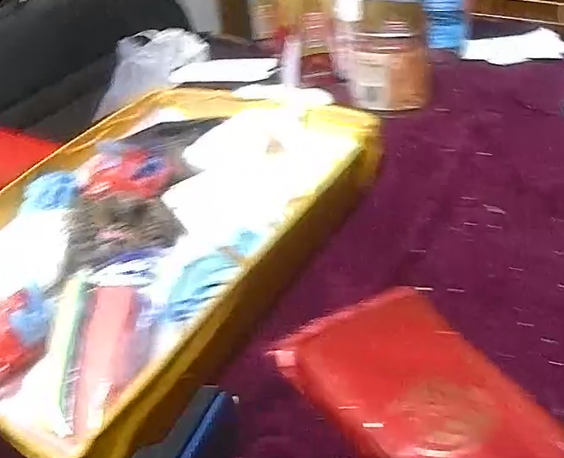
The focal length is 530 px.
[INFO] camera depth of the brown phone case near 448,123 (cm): not in view
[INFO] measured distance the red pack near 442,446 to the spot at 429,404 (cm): 2.0
